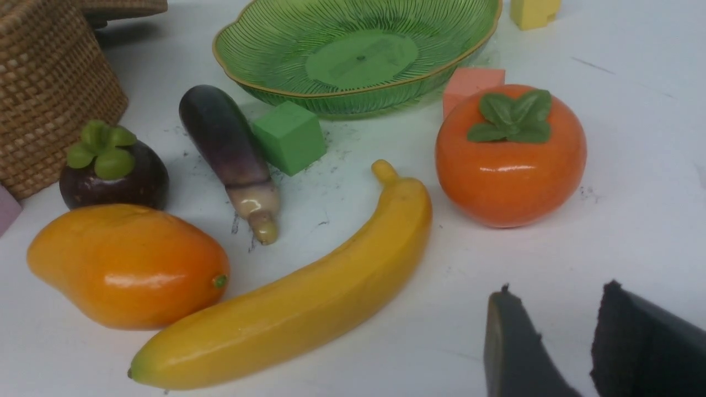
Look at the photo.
1. Is the persimmon located at (511, 139) small enough across to fit a 0.038 metres opening?
no
2. Please tell me the depth of the persimmon located at (511, 139) as seen from the camera. Give it in m.
In camera coordinates, the persimmon located at (511, 139) has a depth of 0.262 metres.
3. Find the distance between the persimmon located at (511, 139) and the banana located at (268, 326). Give it in m.
The 3D distance between the persimmon located at (511, 139) and the banana located at (268, 326) comes to 0.154 metres.
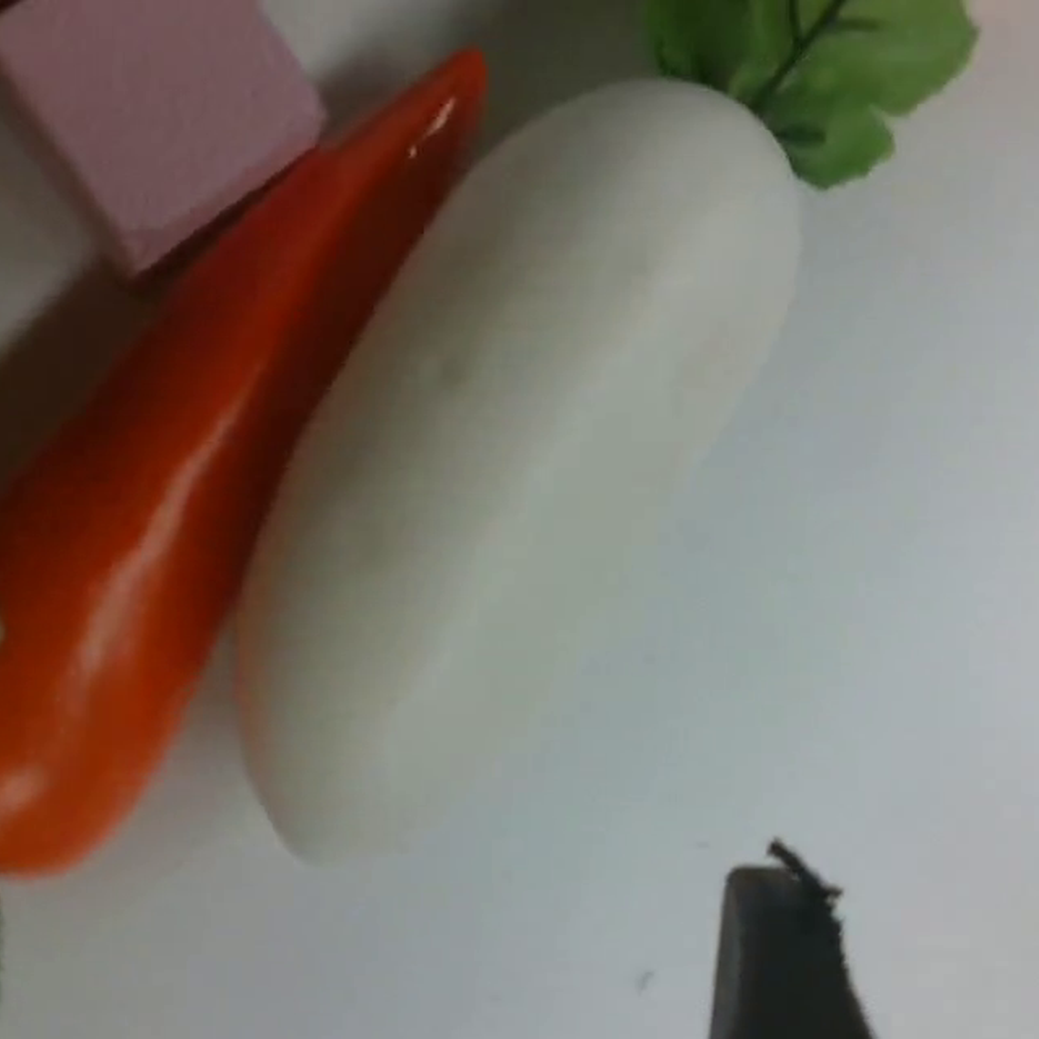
4. Please tell me the depth of the white radish as seen from the camera. Give it in m.
In camera coordinates, the white radish has a depth of 0.191 metres.
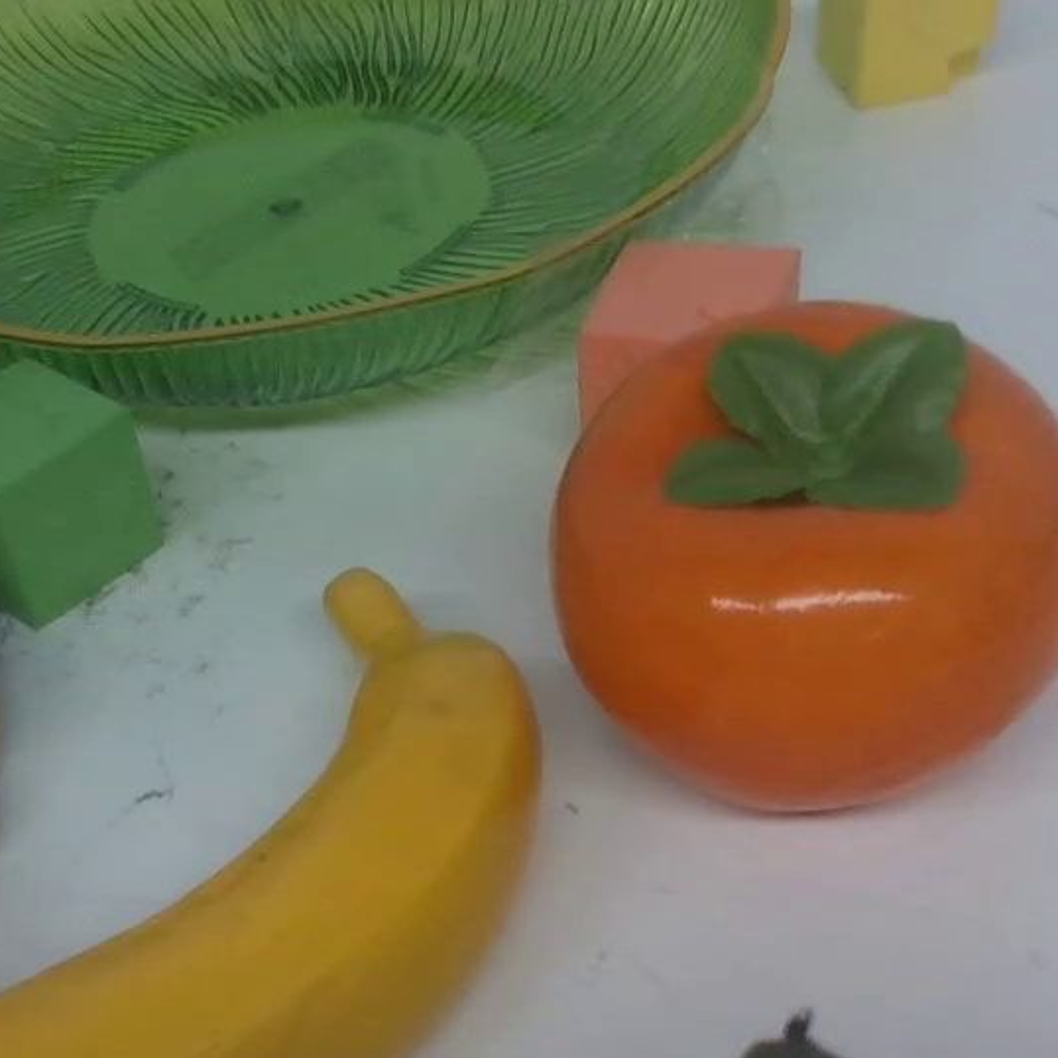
5. Please tell me the depth of the persimmon located at (819, 504) as seen from the camera. Give it in m.
In camera coordinates, the persimmon located at (819, 504) has a depth of 0.262 metres.
